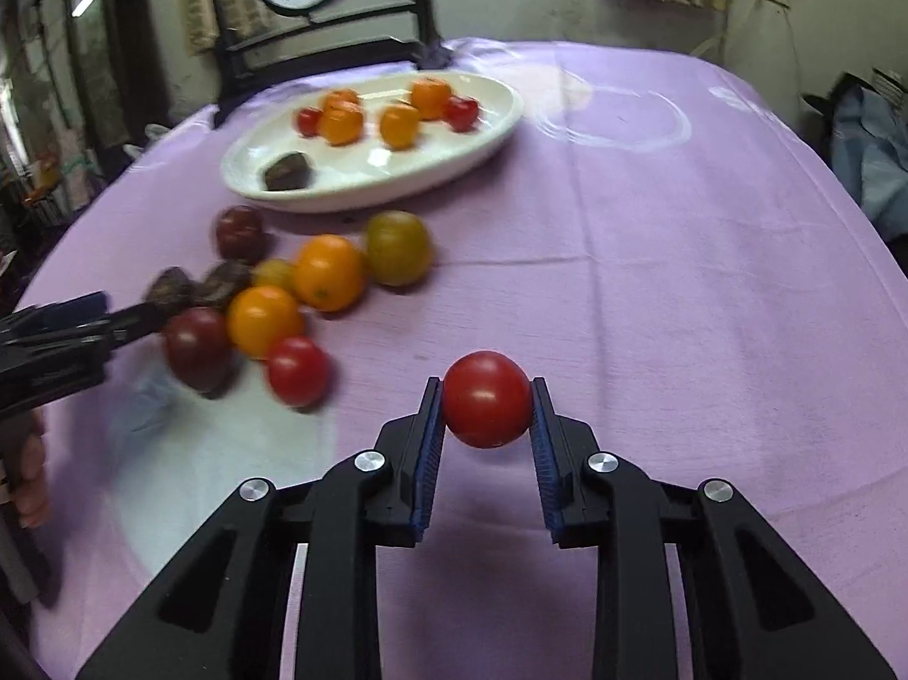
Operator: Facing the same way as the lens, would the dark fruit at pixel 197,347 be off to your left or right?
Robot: left
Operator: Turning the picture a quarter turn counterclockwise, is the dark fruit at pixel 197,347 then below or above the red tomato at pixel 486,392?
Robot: below
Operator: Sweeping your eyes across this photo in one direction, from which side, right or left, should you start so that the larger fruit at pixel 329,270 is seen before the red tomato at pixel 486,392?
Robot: left
